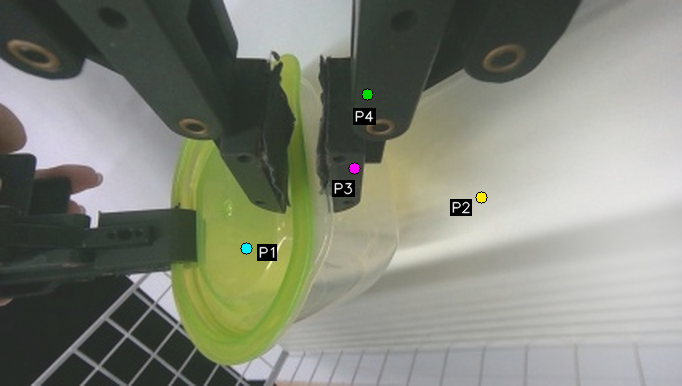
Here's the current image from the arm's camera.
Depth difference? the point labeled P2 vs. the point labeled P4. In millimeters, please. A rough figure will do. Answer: 95 mm
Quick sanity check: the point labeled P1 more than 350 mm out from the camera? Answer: Nope
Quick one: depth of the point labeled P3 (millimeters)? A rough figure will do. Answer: 83 mm
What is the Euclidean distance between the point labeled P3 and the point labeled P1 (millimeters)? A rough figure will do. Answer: 78 mm
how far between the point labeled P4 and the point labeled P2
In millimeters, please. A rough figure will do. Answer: 114 mm
